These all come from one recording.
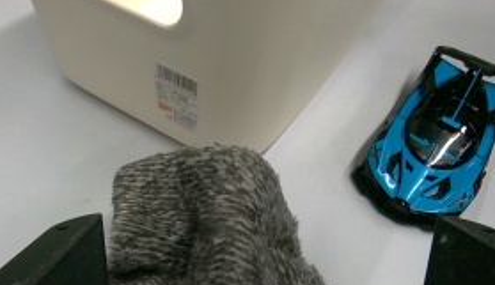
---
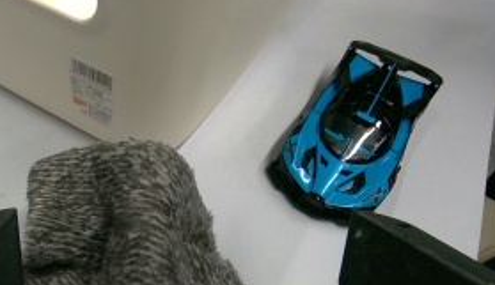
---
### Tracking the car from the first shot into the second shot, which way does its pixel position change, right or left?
left

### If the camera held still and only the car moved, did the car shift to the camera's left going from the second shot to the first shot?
no

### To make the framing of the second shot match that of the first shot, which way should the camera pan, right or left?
left

